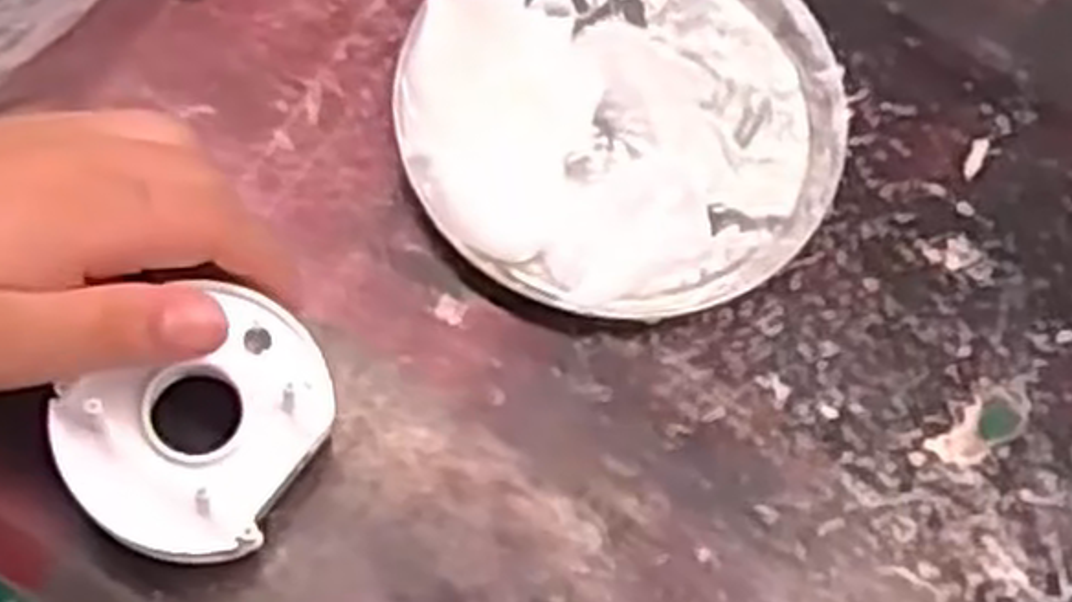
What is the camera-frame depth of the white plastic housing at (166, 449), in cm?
35.9
